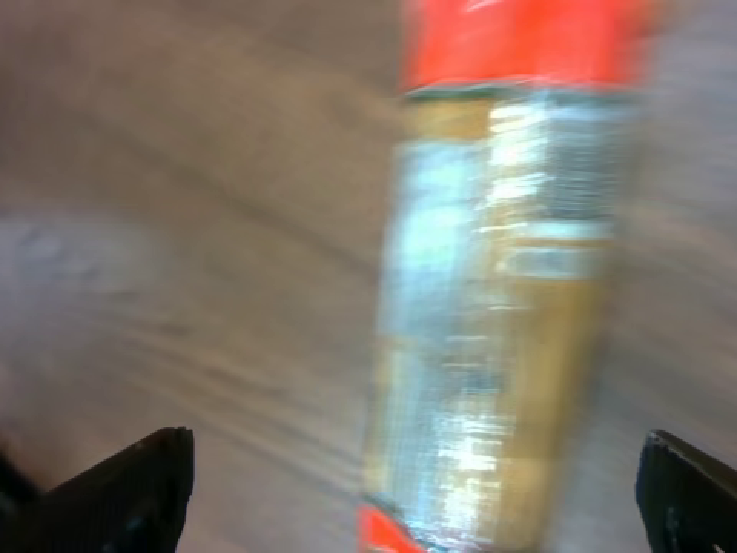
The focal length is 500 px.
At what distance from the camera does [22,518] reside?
6.5cm

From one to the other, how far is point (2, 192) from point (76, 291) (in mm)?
96

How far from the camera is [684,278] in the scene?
18.0 centimetres

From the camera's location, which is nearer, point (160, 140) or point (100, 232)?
point (160, 140)

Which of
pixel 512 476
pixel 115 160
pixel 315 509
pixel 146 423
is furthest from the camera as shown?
pixel 146 423

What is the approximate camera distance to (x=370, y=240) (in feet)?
0.79

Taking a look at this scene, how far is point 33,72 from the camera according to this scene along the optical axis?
1.111ft

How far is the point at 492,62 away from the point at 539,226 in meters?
0.06

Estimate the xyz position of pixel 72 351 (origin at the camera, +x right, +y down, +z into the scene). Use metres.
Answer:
(-0.207, 0.052, 0.369)

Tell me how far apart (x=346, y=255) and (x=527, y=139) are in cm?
10.7

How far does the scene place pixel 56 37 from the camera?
12.71 inches

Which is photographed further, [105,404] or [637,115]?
[105,404]

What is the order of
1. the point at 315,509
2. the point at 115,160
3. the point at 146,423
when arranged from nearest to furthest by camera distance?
the point at 315,509 < the point at 115,160 < the point at 146,423

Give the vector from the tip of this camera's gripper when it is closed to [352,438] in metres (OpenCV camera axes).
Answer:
(-0.016, 0.051, 0.172)

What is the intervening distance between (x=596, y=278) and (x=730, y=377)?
0.06 m

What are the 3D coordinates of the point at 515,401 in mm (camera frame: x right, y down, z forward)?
(59, 51, 196)

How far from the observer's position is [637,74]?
6.95 inches

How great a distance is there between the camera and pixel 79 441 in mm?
384

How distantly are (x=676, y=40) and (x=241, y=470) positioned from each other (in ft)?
1.01

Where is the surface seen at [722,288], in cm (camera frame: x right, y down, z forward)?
(13.2, 0.4, 17.4)

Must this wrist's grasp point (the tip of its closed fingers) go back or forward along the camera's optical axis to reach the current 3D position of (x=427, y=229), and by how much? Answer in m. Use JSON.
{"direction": "forward", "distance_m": 0.110}

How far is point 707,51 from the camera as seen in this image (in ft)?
0.54

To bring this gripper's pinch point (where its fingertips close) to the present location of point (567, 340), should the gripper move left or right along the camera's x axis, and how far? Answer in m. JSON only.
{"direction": "right", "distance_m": 0.071}

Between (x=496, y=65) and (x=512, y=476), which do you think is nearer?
(x=496, y=65)

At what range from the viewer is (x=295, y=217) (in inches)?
10.22

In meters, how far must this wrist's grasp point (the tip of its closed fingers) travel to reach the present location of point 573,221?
0.13

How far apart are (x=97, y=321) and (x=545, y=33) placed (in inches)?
12.76
